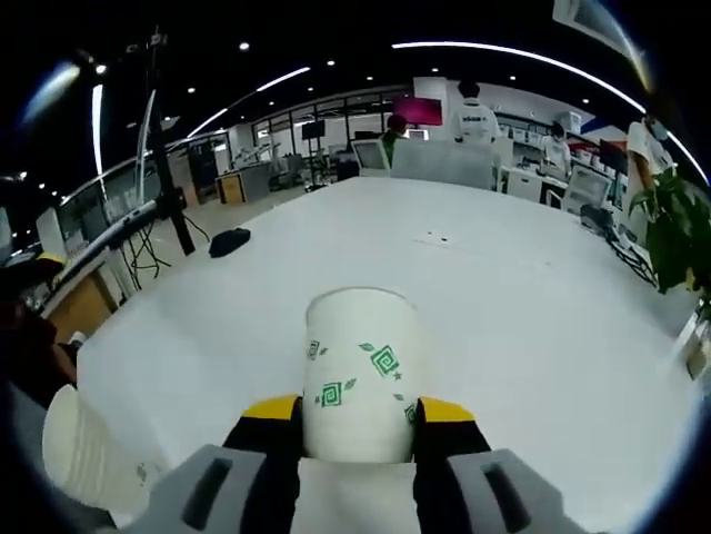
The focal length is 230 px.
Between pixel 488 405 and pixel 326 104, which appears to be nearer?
pixel 488 405

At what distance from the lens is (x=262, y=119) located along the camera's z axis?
15.095 ft

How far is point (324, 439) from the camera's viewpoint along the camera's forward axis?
7.7 cm

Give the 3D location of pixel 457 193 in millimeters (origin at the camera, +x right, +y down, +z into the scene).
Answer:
(339, -312, 692)

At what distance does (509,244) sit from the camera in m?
0.377

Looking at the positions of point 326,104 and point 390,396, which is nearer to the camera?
point 390,396

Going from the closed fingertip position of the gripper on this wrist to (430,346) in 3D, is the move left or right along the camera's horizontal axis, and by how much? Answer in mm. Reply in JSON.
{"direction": "right", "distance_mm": 58}

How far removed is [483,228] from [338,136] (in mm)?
5390

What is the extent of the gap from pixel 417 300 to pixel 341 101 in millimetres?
5807

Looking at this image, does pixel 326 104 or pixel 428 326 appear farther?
pixel 326 104

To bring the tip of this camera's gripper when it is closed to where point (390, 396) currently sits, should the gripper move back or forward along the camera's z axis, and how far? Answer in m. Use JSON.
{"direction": "back", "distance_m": 0.038}

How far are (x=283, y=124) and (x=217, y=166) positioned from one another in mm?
2063

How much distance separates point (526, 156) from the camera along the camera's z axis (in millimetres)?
3075

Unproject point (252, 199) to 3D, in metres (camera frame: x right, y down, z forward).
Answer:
(-2.092, -1.744, 4.192)

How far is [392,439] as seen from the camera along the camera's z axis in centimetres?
7.8

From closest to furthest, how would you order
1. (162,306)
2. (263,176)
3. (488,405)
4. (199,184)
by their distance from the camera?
1. (488,405)
2. (162,306)
3. (263,176)
4. (199,184)

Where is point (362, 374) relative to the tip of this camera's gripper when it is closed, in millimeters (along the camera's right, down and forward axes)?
(-9, -19, -36)

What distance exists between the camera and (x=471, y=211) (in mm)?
531

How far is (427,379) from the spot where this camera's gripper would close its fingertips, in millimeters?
72

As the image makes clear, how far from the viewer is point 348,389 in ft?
0.287

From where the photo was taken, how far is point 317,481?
11.4 cm

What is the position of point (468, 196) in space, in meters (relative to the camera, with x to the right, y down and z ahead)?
(0.366, -0.292, 0.663)

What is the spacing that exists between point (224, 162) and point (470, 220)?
21.648 ft

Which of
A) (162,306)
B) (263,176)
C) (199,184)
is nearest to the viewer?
(162,306)

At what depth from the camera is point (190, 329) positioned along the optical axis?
242 millimetres

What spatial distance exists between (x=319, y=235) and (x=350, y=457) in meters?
0.412

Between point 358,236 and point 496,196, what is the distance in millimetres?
608
